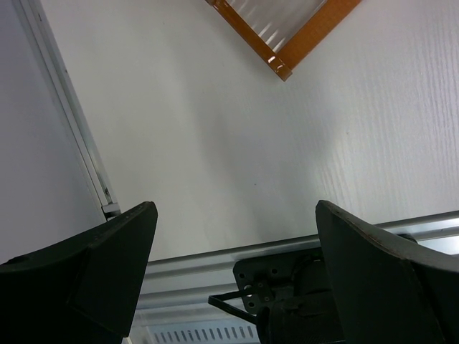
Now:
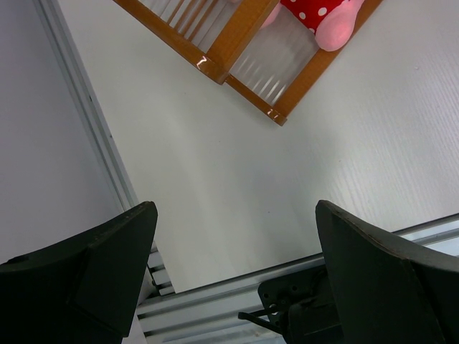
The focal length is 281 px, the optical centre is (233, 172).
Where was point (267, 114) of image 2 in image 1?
[267, 62]
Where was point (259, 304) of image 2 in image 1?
[233, 283]
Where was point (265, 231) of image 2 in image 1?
[247, 206]
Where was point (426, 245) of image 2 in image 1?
[429, 239]
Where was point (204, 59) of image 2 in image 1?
out of view
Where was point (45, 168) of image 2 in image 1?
out of view
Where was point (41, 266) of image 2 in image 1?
on the gripper
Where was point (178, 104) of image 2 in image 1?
[154, 38]
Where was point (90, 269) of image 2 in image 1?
on the gripper
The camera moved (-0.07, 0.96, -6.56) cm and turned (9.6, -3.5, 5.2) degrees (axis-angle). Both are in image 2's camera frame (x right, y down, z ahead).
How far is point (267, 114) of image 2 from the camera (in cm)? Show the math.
Same point in image 1: (267, 62)
Lens distortion: small
Corrected for the turn = (267, 62) rotated by (-9.6, 3.5, -5.2) degrees = (275, 109)
Shift in x = 275 - 267 = 8 px, too small to triangulate
Depth ≈ 32.4 cm
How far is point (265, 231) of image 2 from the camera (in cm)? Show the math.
Same point in image 1: (247, 206)
Lens distortion: small
Corrected for the turn = (247, 206) rotated by (-9.6, 3.5, -5.2) degrees = (270, 253)
Shift in y = 253 - 231 = 22 px
Pixels from centre = 253 - 172 = 81 px
Depth = (focal length · move down - pixels from centre · move ahead) / shift = (281 · 0.96 - 81 · (-6.56)) / 22 = (269.76 - (-531.36)) / 22 = 801.12 / 22 = 36.4 cm
